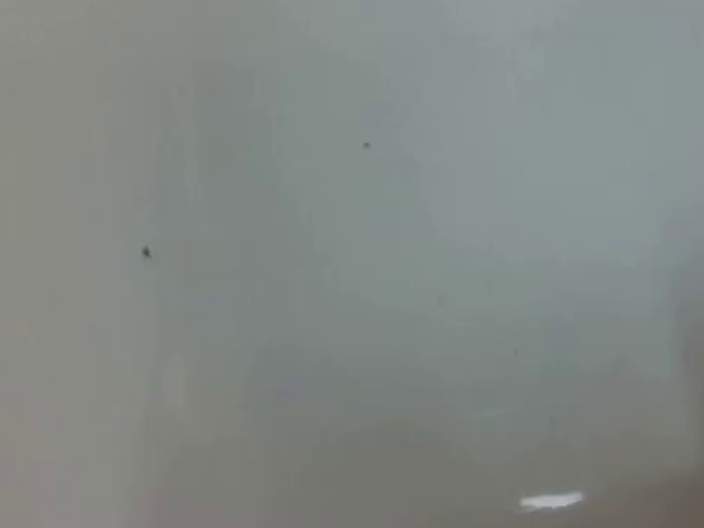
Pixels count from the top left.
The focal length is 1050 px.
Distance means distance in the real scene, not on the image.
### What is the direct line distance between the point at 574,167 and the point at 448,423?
Somewhere around 37 mm.

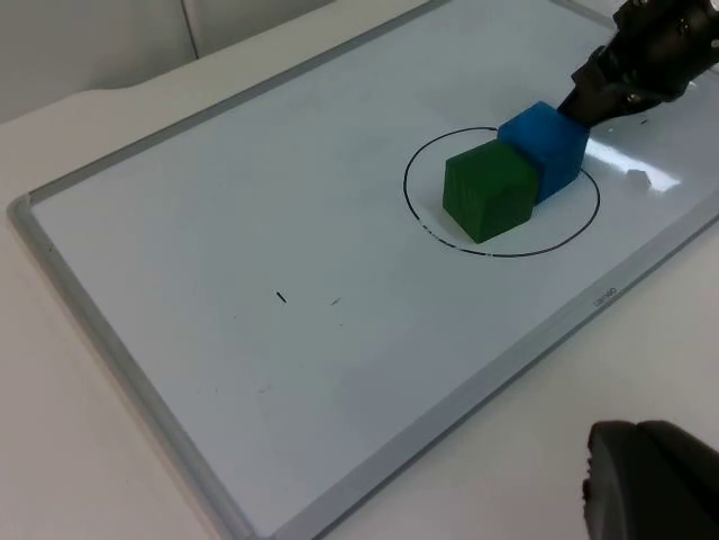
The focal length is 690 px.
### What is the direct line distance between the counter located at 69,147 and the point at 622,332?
Somewhere around 501 mm.

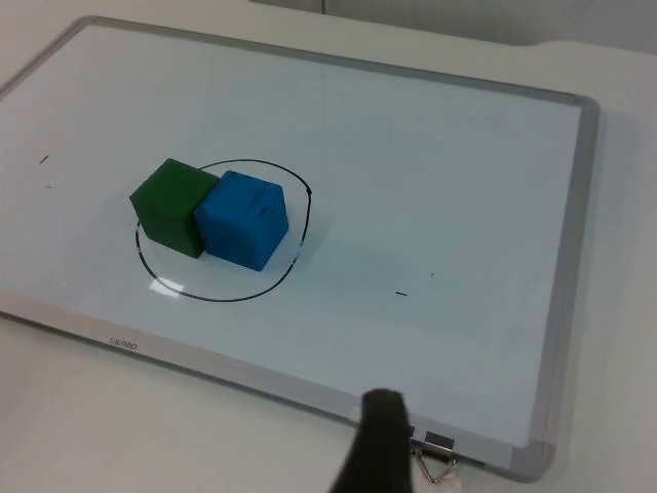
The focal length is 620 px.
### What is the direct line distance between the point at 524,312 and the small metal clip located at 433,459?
Somewhere around 132 mm.

